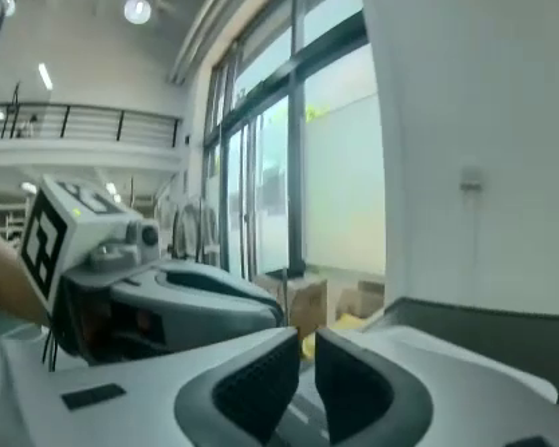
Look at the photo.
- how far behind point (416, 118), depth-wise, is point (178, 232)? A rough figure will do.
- 2.0 m.
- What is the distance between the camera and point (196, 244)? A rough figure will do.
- 2.8 m.
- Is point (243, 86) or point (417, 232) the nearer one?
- Point (417, 232).
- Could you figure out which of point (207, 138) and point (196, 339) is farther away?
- Point (207, 138).
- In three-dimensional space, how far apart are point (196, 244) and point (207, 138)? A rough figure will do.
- 1.9 m.
